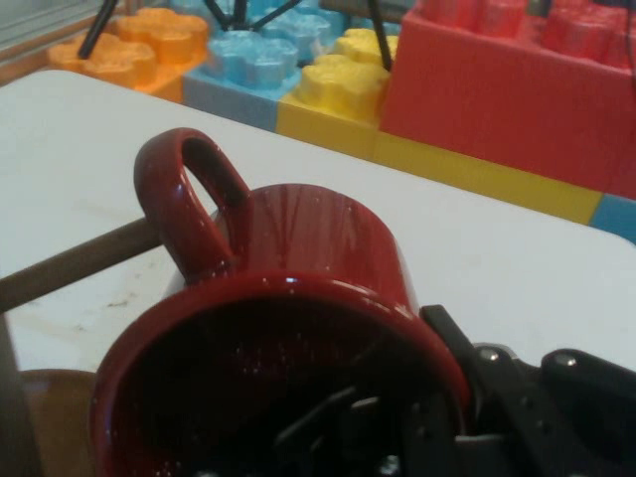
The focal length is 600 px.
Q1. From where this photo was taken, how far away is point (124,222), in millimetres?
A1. Approx. 434 mm

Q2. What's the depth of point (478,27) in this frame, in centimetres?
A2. Approx. 72 cm

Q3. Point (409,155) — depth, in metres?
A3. Approx. 0.81 m

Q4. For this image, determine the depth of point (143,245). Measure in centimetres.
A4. Approx. 17 cm

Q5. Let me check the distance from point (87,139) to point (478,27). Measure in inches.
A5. Approx. 18 in

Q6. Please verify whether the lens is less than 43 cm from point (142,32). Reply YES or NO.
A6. NO

